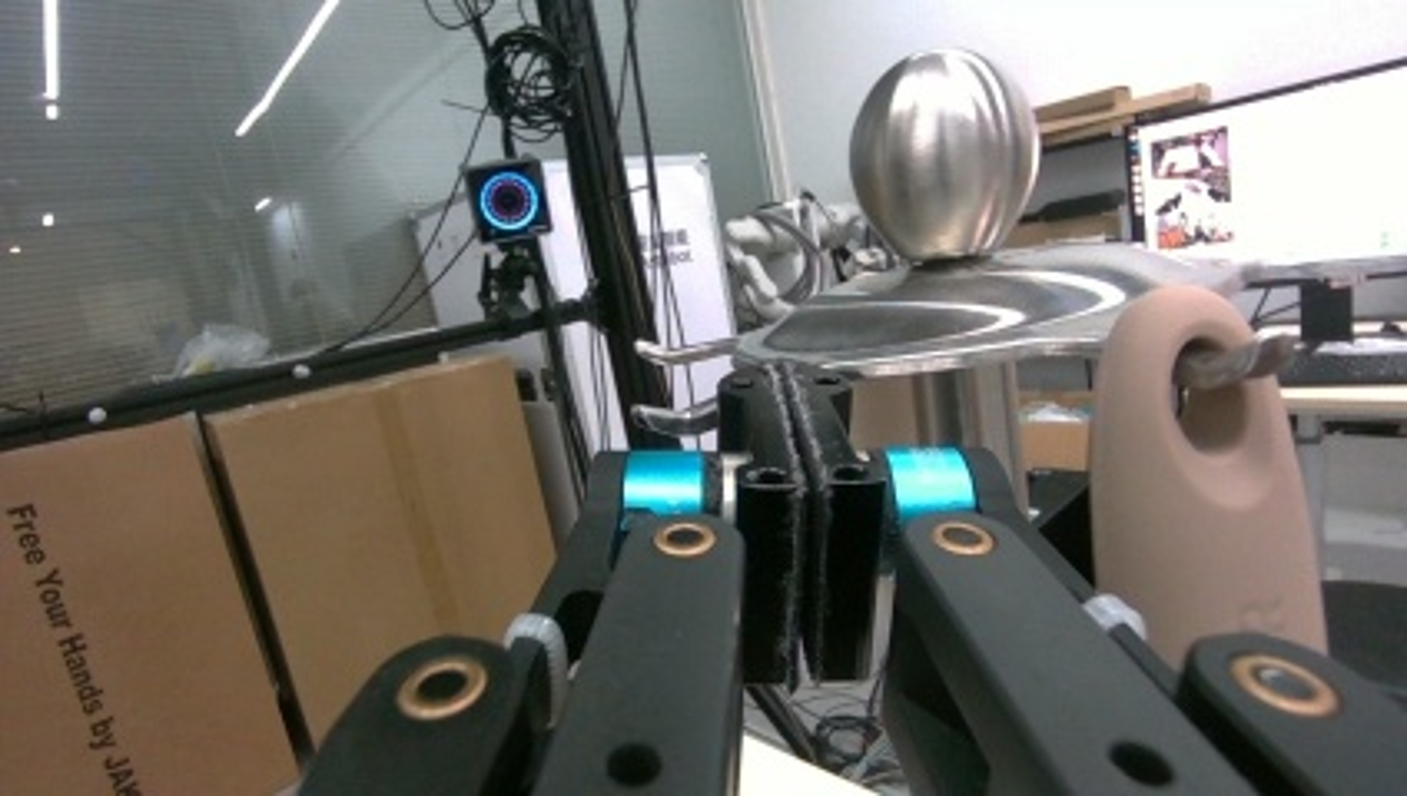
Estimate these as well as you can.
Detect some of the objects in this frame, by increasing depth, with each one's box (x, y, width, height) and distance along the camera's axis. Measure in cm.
1. camera with blue light: [465, 159, 86, 83]; 118.9 cm
2. black cable coil: [484, 27, 90, 112]; 127.0 cm
3. computer monitor: [1125, 60, 282, 205]; 130.7 cm
4. cardboard box: [0, 418, 295, 378]; 151.3 cm
5. cardboard box: [206, 358, 348, 385]; 182.0 cm
6. cardboard box: [1022, 391, 70, 80]; 238.6 cm
7. whiteboard: [415, 153, 318, 298]; 242.8 cm
8. cardboard box: [1002, 212, 120, 37]; 265.8 cm

